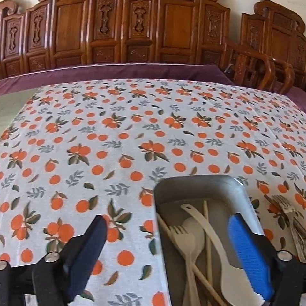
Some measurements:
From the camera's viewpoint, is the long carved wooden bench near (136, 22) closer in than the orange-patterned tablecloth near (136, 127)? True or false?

false

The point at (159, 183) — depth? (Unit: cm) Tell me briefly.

Close to 23.8 centimeters.

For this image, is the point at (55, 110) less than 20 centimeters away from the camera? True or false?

false

